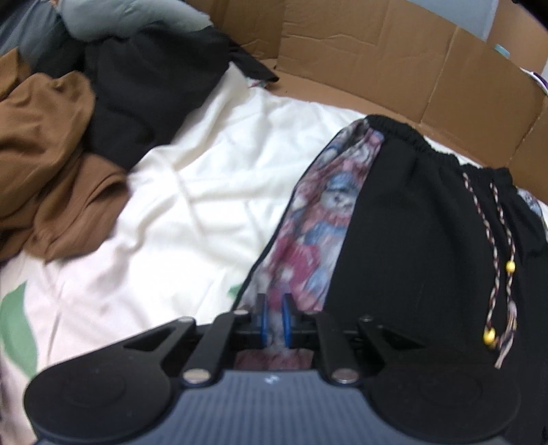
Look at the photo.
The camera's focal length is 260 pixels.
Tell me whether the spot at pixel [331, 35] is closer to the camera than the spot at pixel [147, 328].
no
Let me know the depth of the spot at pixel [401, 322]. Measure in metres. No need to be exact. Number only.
0.15
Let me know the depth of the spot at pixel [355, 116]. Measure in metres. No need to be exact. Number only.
0.30
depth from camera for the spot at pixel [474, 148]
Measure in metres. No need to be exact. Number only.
0.35
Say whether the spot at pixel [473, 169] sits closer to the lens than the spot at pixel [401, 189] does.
no
